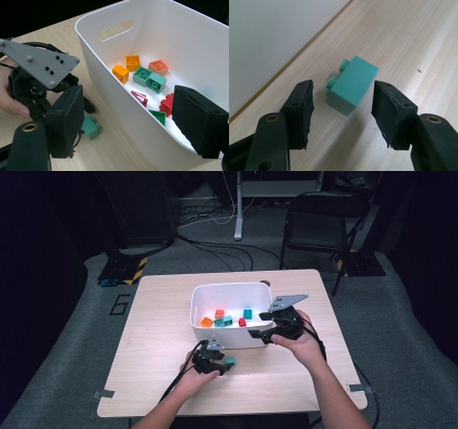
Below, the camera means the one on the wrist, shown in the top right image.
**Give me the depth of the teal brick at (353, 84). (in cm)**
8.8 centimeters

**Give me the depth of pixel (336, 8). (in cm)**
13.4 centimeters

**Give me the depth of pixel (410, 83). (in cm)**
14.1 centimeters

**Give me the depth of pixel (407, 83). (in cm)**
14.0 centimeters

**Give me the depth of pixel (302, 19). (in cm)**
9.9 centimeters

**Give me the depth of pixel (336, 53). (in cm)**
14.1 centimeters

